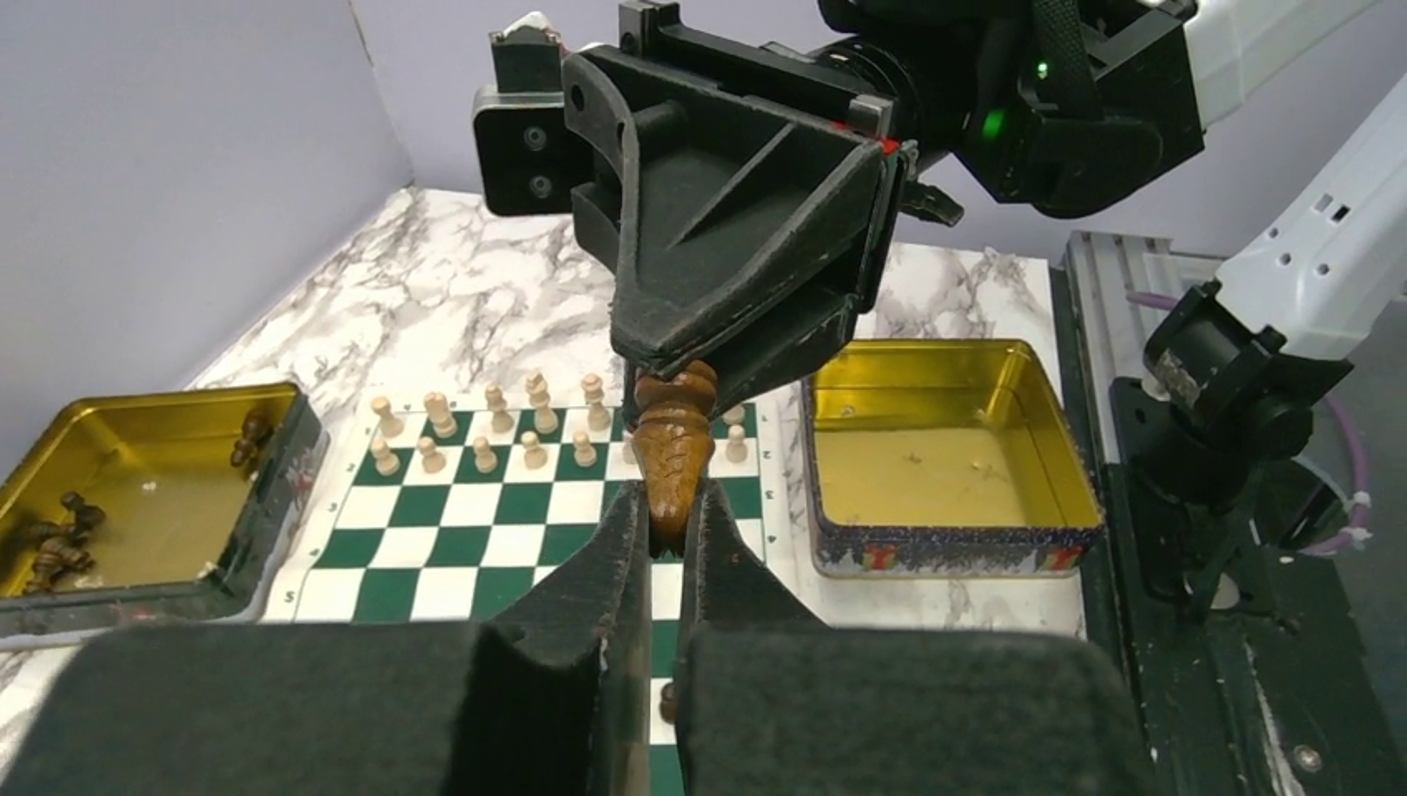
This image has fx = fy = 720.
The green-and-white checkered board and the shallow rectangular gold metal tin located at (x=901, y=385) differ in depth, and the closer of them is the green-and-white checkered board.
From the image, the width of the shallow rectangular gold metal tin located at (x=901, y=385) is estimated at 18 centimetres.
